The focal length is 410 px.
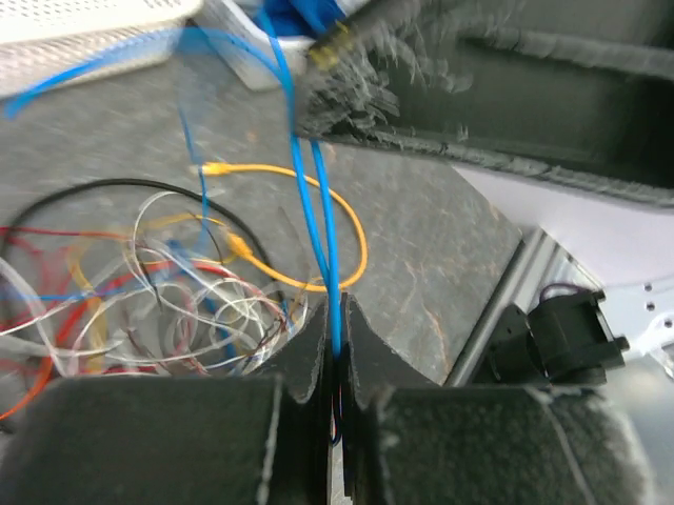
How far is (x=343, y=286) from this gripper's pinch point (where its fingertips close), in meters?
0.308

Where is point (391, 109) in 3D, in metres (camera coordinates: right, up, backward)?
(0.009, 0.028, -0.080)

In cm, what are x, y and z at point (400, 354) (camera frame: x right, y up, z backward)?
(6.3, -10.9, -44.9)

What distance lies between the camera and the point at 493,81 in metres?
0.077

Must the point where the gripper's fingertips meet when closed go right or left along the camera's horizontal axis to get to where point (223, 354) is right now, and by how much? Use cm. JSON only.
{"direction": "left", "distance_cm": 10.3}

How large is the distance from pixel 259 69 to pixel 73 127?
0.752 ft

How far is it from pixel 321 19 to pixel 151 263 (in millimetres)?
423

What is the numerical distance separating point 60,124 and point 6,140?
0.049 m

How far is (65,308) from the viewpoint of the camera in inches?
12.86

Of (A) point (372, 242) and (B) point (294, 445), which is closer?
(B) point (294, 445)

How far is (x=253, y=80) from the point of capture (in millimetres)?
547

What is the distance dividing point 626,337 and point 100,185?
0.506 meters

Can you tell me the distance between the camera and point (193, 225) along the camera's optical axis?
0.419 m

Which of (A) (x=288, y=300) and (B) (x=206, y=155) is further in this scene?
(B) (x=206, y=155)

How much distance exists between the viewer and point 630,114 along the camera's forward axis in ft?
0.259

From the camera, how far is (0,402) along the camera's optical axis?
0.919 ft

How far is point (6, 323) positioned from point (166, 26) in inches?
13.67

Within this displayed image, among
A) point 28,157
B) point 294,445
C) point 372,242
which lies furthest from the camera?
point 372,242

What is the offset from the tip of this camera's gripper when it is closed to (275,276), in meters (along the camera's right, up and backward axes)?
(-0.066, -0.004, -0.265)

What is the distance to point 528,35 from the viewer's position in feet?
0.241

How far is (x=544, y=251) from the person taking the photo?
2.203 ft

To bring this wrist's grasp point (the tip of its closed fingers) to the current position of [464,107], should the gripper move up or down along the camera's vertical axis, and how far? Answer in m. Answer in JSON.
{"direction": "up", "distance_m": 0.047}

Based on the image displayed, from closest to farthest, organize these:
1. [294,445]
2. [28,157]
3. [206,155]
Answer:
1. [294,445]
2. [28,157]
3. [206,155]

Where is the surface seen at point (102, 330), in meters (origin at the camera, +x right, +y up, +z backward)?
(-0.194, -0.062, -0.329)

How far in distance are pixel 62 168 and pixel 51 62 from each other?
0.338 feet

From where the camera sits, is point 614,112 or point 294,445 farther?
point 614,112

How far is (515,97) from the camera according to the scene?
0.258 feet
